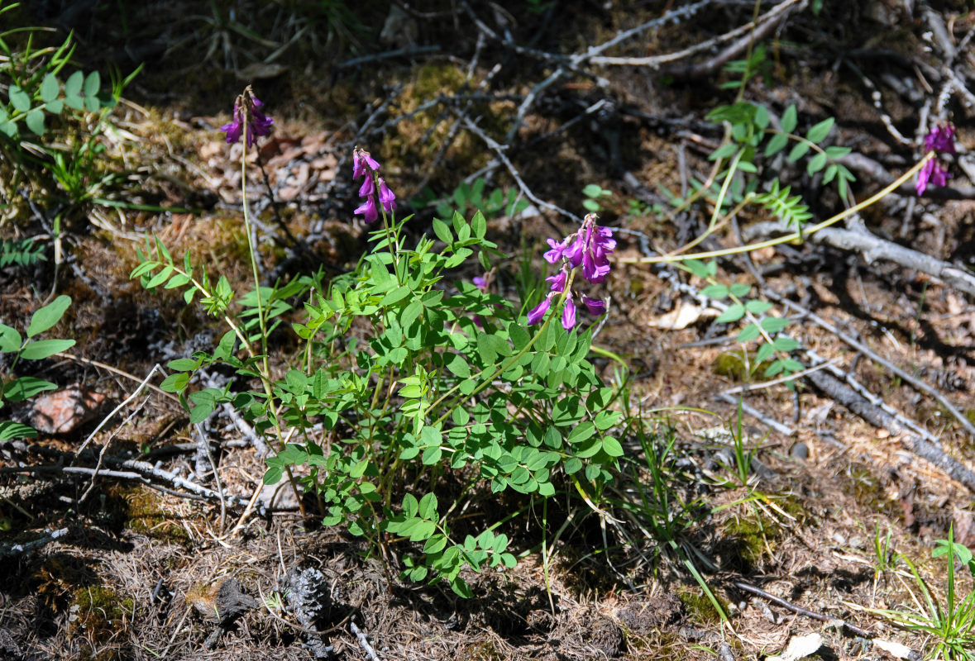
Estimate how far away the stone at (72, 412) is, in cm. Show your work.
Edge pixels: (30, 423), (105, 396)
Real span ≈ 28.4 cm
Span in pixels = √((105 - 30)² + (423 - 396)²) = 80 px
Focal length ≈ 670 px
Depth = focal length · real span / span in pixels = 670 · 28.4 / 80 = 237.8 cm
